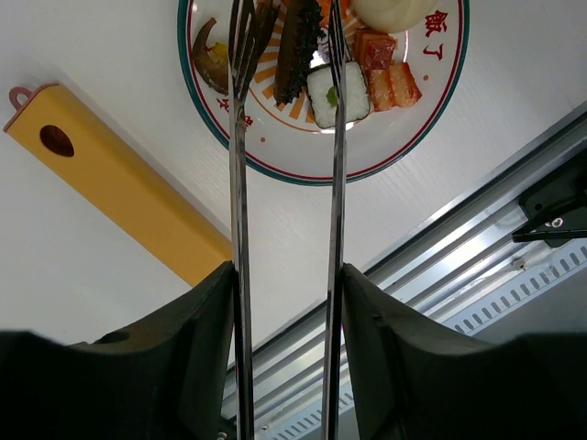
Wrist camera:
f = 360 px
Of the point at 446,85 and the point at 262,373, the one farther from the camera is the point at 262,373.
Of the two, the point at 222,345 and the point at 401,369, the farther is the point at 222,345.
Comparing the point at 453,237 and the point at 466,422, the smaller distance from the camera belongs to the point at 466,422.
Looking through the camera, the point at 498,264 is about 0.353 m away.
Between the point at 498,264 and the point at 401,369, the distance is 0.338 m.
